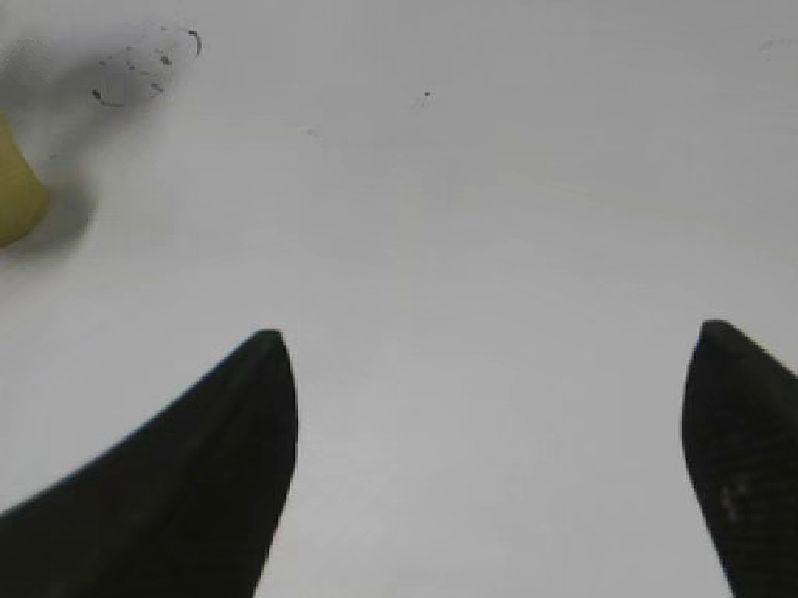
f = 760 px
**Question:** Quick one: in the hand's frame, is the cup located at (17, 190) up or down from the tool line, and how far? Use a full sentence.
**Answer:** The TCP, moving up or down in gripper coordinates to center on the cup located at (17, 190), needs to go 75 millimetres down.

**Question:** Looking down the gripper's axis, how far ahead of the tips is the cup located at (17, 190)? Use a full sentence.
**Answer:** The forward offset of the cup located at (17, 190) from the gripper's fingertips along the tool axis is 285 millimetres.

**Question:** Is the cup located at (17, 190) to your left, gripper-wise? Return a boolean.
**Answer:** True

